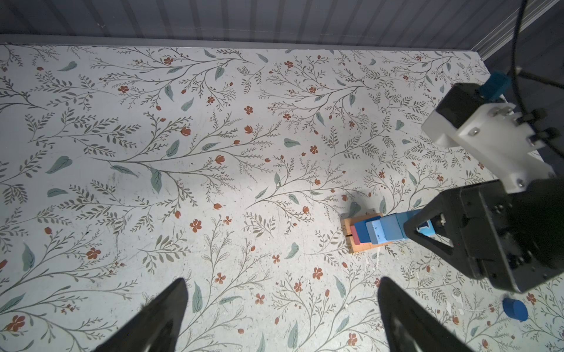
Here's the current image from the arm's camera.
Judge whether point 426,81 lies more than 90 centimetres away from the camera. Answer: No.
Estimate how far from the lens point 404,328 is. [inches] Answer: About 3.0 inches from the camera.
